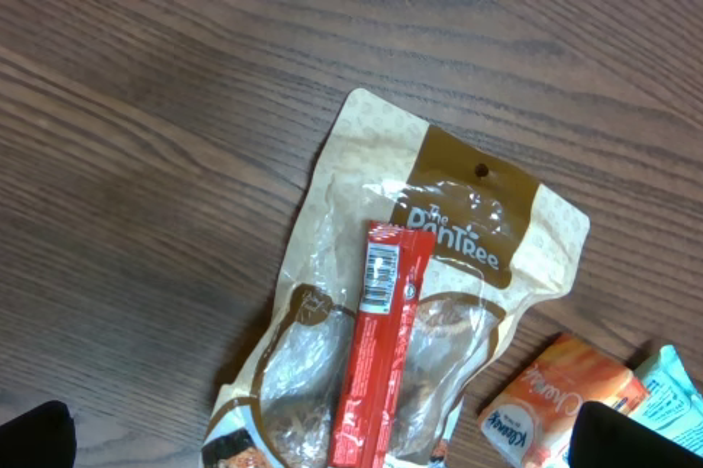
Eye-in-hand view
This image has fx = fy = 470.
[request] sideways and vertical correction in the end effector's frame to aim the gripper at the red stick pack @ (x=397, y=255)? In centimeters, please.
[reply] right: 3.9 centimeters / down: 2.3 centimeters
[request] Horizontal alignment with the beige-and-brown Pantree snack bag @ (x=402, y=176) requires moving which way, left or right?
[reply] right
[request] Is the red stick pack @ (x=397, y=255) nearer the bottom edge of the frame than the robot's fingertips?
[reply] no
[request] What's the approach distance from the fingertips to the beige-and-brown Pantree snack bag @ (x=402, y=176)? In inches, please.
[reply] approximately 6.1 inches
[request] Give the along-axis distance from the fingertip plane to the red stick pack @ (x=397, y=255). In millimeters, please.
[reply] approximately 130 millimeters
